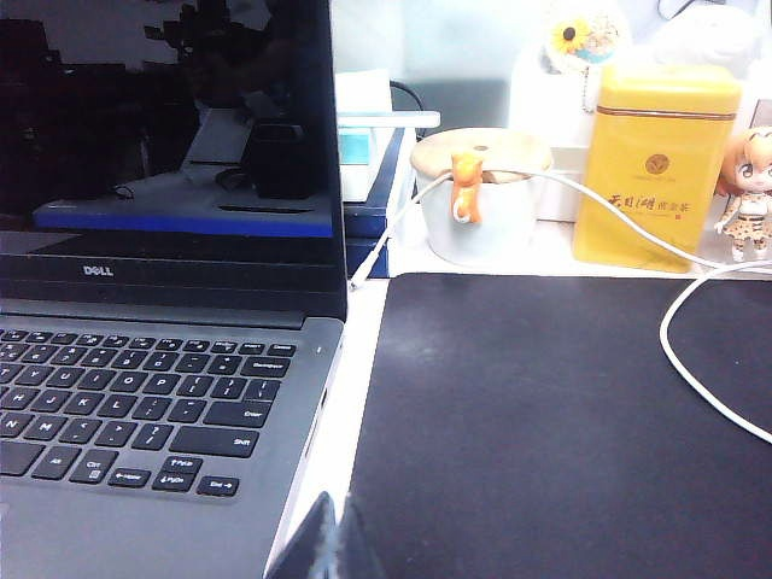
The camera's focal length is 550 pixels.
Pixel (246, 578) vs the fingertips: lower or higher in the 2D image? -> Lower.
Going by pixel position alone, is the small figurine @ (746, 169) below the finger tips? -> No.
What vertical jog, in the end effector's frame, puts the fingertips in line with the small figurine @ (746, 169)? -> 4.7 cm down.
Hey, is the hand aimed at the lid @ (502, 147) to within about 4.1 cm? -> No.
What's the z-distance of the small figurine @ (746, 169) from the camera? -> 38.0 cm.
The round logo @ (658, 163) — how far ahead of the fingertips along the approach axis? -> 30.1 cm.
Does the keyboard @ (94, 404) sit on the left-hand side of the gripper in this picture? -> Yes.
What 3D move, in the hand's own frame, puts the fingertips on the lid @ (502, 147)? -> 8.3 cm right; 4.3 cm down; 34.2 cm forward.
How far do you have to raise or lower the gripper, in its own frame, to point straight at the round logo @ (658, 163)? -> 4.1 cm down.
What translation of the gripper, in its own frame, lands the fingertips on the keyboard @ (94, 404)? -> 14.8 cm left; 11.9 cm down; 14.6 cm forward.
